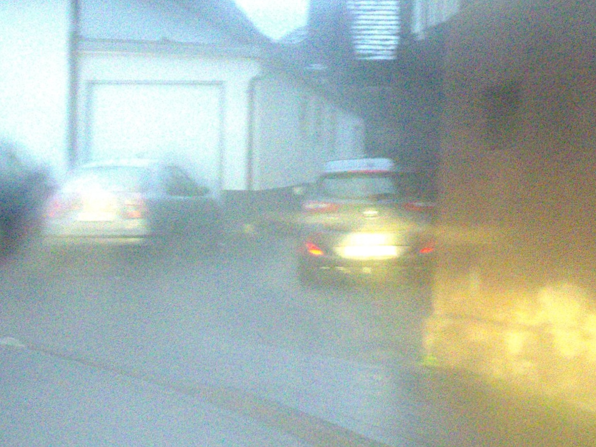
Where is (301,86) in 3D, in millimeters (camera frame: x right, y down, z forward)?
(49, -2353, 30700)

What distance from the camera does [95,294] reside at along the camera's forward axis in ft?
67.8

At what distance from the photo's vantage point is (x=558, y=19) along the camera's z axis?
1112 centimetres

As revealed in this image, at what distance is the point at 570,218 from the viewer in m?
10.8

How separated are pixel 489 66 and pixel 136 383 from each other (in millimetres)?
3405

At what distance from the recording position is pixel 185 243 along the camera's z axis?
74.4 ft

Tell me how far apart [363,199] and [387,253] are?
2.27 ft

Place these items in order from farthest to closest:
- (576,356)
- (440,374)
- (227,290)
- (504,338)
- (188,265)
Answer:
(188,265)
(227,290)
(440,374)
(504,338)
(576,356)

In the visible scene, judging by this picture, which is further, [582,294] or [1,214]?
[1,214]

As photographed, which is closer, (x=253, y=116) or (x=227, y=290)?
(x=227, y=290)

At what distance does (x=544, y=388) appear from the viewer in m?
11.1

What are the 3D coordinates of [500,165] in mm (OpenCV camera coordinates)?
(1394, -397, 12229)

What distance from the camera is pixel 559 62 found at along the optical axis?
1104 cm

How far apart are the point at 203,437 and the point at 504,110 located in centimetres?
341

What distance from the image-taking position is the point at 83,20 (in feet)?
94.4

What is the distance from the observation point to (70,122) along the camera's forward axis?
94.5 feet

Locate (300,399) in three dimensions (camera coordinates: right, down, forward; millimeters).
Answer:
(14, 1117, 11332)

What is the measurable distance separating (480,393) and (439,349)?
99cm

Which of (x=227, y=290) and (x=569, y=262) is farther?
(x=227, y=290)

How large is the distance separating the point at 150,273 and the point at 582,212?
506 inches

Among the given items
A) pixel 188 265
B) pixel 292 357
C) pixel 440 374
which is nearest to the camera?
pixel 440 374

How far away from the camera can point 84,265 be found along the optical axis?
2281 centimetres

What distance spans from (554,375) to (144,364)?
13.4 ft
